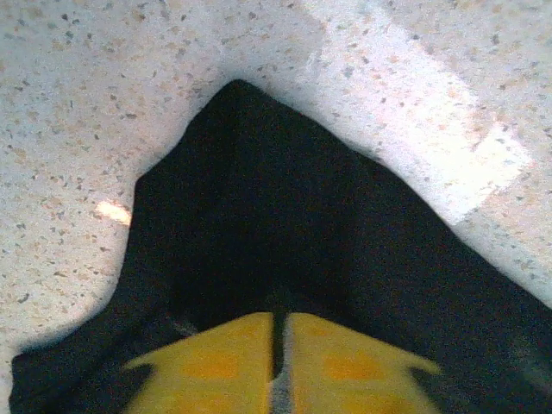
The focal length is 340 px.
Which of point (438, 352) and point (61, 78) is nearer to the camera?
point (61, 78)

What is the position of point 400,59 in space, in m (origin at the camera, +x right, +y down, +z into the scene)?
(0.043, -0.051, 0.114)

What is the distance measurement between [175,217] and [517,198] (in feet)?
0.48

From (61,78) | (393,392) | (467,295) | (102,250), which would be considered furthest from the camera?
(467,295)

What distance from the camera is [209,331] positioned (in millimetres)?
77

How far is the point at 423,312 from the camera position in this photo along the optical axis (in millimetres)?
166

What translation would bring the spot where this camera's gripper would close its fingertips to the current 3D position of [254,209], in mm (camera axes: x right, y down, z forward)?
(-10, -33, 45)

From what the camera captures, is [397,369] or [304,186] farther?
[304,186]

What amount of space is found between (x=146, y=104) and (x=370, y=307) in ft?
0.42

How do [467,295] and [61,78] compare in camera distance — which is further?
[467,295]

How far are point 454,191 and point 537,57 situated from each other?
0.178 feet

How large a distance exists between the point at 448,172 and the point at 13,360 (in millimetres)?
223

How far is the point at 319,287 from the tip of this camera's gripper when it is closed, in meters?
0.06

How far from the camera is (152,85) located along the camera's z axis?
115 mm

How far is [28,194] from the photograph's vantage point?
13.1cm

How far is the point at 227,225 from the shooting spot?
14.1 cm

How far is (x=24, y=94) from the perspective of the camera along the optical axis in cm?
11.4

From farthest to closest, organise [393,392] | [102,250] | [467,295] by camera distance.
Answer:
[467,295] → [102,250] → [393,392]

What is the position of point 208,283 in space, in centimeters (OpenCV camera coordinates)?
(-3.1, 3.5, 15.2)

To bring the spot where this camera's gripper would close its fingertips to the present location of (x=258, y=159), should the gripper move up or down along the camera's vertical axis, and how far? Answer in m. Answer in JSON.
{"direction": "up", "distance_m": 0.052}

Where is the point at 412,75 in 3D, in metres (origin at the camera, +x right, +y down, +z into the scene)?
(0.048, -0.046, 0.117)

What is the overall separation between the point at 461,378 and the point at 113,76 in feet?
0.76

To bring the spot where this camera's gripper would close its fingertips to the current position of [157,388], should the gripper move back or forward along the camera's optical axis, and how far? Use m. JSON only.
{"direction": "back", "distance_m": 0.036}

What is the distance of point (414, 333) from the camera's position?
169 mm

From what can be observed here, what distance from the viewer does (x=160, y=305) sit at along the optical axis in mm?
156

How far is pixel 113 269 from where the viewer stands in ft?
0.49

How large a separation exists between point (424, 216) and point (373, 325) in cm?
5.9
